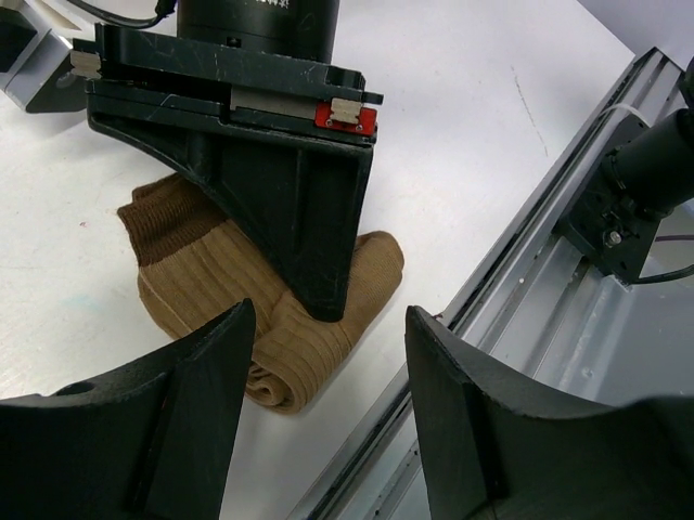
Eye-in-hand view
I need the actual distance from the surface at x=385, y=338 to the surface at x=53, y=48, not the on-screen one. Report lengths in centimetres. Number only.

19.2

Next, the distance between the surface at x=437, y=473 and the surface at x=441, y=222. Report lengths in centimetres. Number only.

19.6

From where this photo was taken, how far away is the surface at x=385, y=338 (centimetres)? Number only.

22.6

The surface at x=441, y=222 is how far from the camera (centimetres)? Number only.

27.5

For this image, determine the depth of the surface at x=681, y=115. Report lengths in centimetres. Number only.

30.4

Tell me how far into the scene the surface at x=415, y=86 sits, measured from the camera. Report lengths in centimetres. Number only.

32.5

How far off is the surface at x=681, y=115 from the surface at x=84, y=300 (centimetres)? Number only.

39.7

